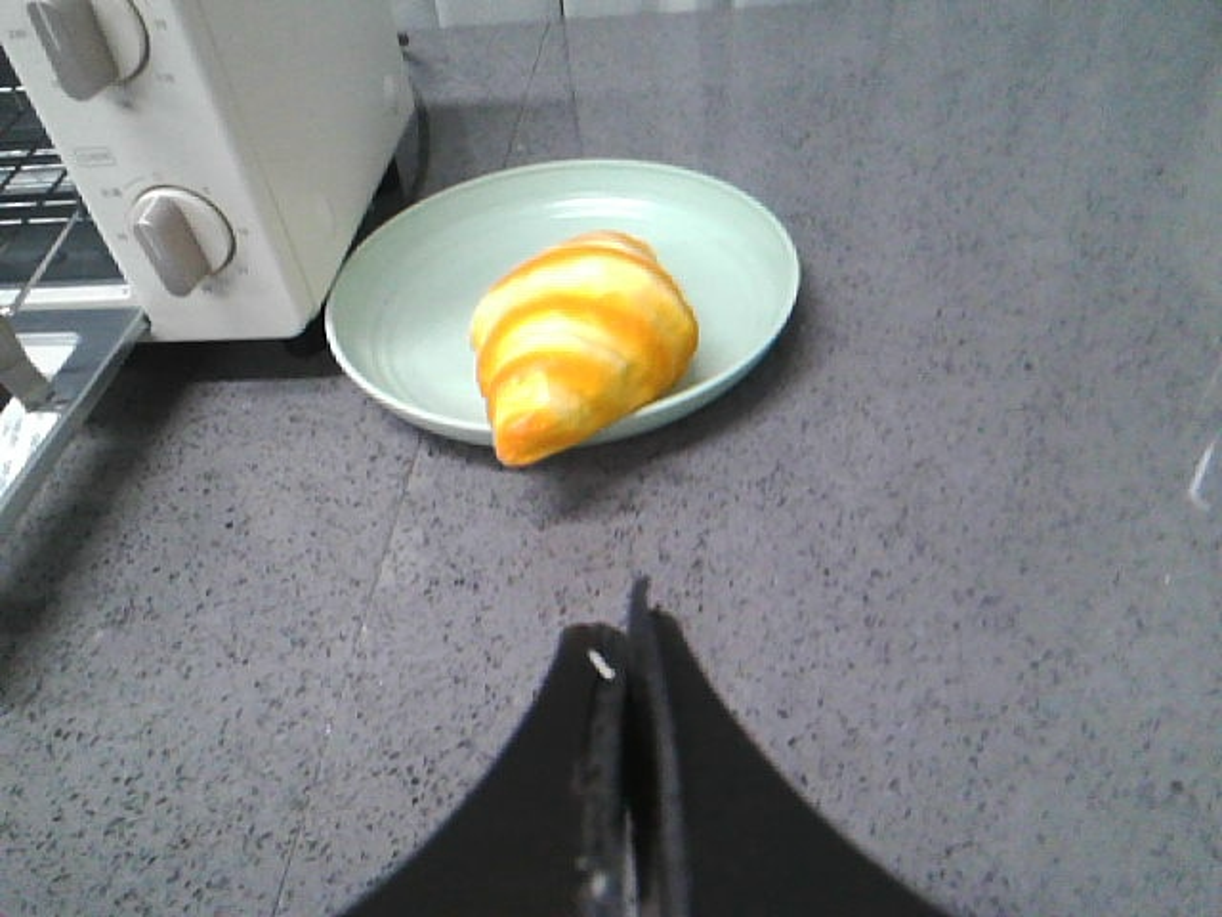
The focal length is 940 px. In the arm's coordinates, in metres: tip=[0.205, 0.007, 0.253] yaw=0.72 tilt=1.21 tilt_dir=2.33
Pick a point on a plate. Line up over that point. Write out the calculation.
Plate: at (726, 237)
Where the gripper would land: below the picture
Gap right in the picture ≈ 0.038 m
Gap up in the picture ≈ 0.312 m
Picture right, in the arm's axes = (cos(yaw), sin(yaw)) = (cos(0.72), sin(0.72)) = (0.752, 0.659)
Picture up, in the arm's axes = (-sin(yaw), cos(yaw)) = (-0.659, 0.752)
Move = gap right × picture right + gap up × picture up = 0.038 × (0.752, 0.659) + 0.312 × (-0.659, 0.752) = (-0.177, 0.260) m
New position = tip + move = (0.205, 0.007) + (-0.177, 0.260) = (0.028, 0.267) m
Length of the move = √((-0.177)² + 0.260²) = 0.315 m
Lined up to begin with (within 0.02 m)? 0.315 ≥ 0.02, so no
